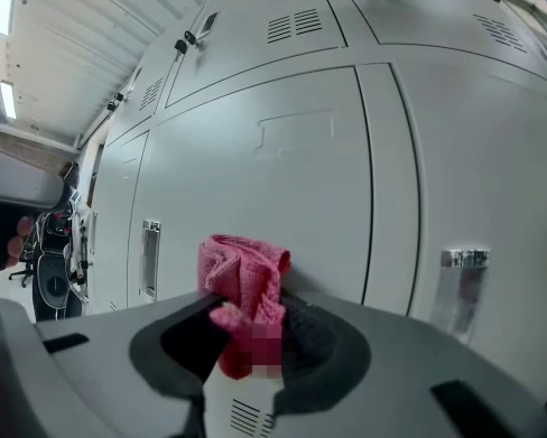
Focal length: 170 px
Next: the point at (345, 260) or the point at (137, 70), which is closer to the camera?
the point at (345, 260)
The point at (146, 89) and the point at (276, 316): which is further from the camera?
the point at (146, 89)
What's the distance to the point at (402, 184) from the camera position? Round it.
4 inches
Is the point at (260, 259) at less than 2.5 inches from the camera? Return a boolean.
false
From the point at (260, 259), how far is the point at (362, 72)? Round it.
7 inches
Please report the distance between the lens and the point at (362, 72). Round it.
4 inches
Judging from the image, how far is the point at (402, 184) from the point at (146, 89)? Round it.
18 inches
